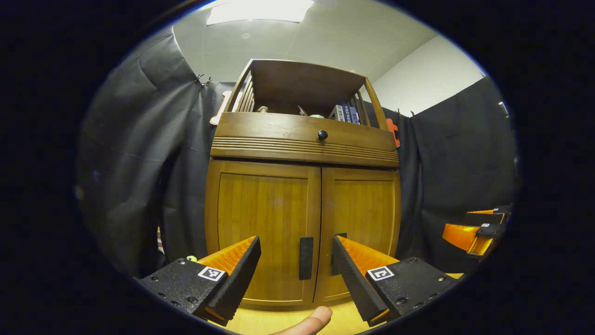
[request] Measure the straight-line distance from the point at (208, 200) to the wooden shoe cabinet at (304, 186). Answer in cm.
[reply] About 21.8 centimeters.
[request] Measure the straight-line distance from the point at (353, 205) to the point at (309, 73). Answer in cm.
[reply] About 64.7 centimeters.
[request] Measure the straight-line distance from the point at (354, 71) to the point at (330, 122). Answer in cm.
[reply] About 46.2 centimeters.
